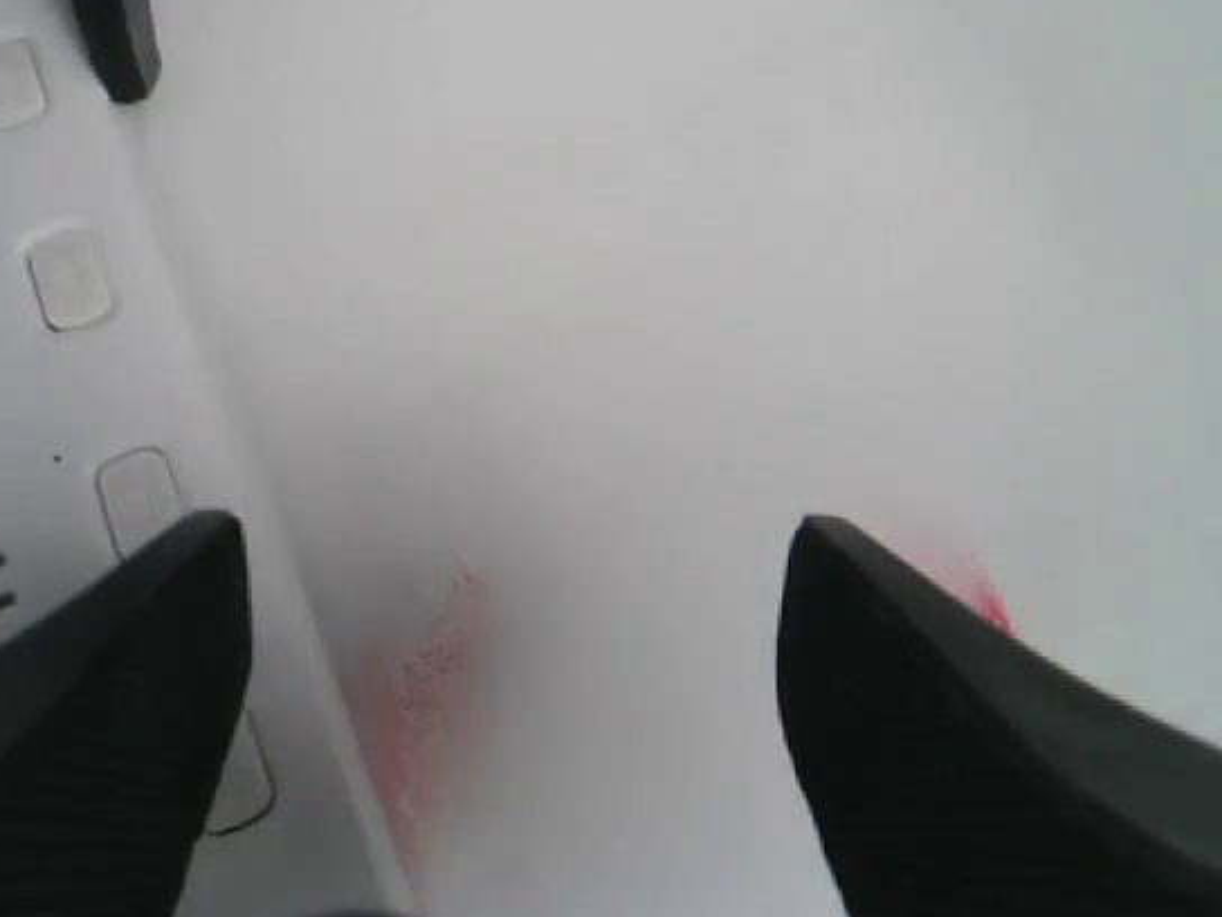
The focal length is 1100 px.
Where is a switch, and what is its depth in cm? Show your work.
Location: (140, 500)
Edges: (103, 513), (177, 486)
Apparent span = sqrt((177 - 103)^2 + (513 - 486)^2) = 79 px
Physical span ≈ 1.2 cm
Depth = focal length * physical span / apparent span = 1100 * 1.2 / 79 = 16.7 cm
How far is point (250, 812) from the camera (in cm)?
16.1
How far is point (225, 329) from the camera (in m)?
0.214
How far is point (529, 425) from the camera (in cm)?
20.7
